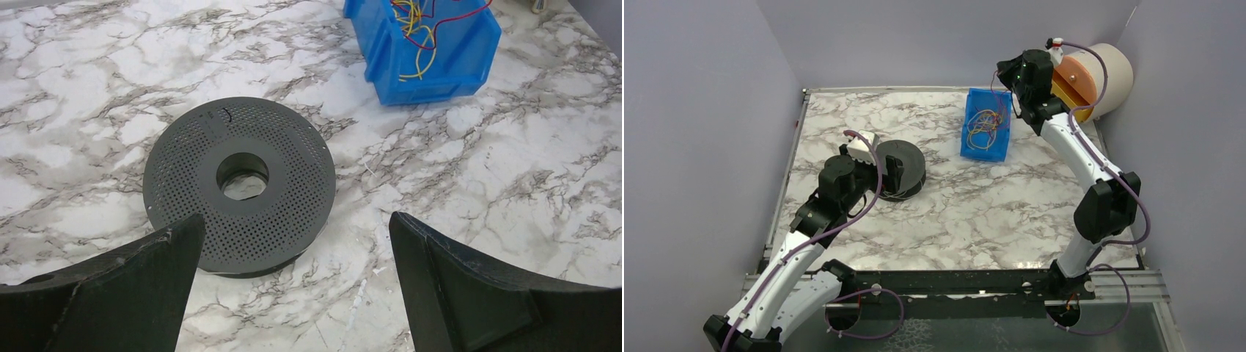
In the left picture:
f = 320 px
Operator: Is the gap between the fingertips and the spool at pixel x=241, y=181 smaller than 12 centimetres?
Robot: no
